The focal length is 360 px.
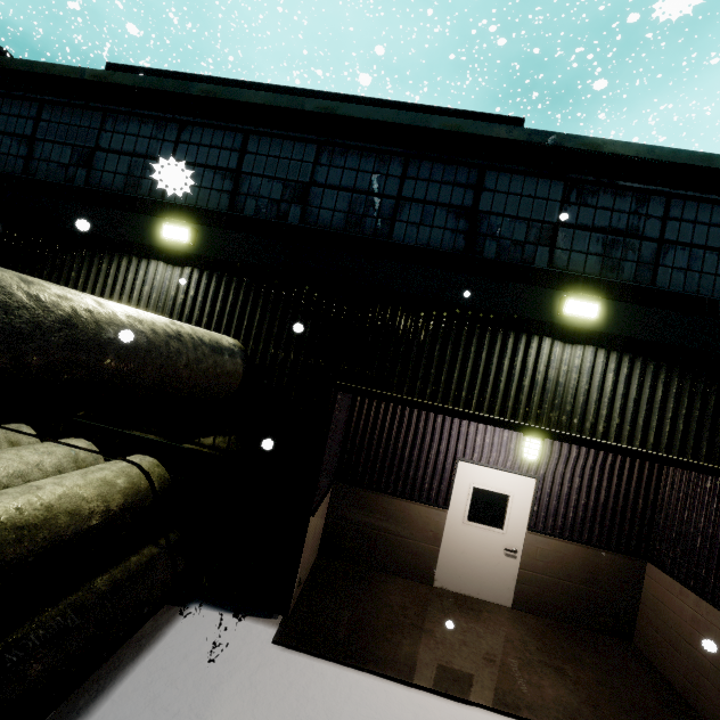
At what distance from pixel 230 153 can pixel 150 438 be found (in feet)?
15.8

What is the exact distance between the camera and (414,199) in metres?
5.73

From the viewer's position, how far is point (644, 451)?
179 inches

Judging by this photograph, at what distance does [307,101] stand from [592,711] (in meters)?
9.54

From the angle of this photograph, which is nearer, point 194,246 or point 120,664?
point 120,664

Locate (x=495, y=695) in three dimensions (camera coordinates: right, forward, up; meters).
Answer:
(1.75, 4.71, -4.34)

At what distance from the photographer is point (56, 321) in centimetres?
240

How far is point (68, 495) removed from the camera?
3.89 metres

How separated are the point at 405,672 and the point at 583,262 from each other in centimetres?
620

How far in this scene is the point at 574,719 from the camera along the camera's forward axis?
461 cm

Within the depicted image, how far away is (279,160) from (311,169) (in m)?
0.57

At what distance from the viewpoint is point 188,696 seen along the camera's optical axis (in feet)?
12.6

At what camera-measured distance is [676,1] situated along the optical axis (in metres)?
1.59

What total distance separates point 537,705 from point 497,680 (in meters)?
0.50

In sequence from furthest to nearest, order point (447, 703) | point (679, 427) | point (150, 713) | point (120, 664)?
1. point (679, 427)
2. point (447, 703)
3. point (120, 664)
4. point (150, 713)

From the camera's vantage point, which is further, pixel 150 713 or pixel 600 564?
pixel 600 564

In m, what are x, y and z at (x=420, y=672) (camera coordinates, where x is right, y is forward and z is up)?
(0.81, 4.81, -4.14)

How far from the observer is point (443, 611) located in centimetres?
631

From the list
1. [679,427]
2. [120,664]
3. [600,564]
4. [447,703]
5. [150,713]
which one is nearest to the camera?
[150,713]

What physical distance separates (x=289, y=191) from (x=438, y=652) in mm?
7355

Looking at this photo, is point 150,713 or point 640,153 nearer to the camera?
point 150,713

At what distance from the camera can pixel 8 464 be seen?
14.1 ft

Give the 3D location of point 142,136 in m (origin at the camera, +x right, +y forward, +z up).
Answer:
(-3.72, 6.26, 3.84)
